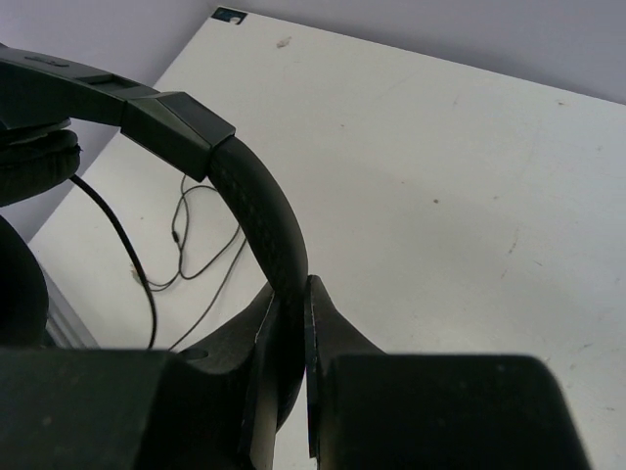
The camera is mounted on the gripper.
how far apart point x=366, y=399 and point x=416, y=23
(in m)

~0.671 metres.

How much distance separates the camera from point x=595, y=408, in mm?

~370 millimetres.

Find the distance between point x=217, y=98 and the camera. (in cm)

~77.1 centimetres.

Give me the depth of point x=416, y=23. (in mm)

~587 millimetres.

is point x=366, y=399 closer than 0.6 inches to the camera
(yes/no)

No.

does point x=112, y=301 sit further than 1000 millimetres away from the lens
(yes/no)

No.

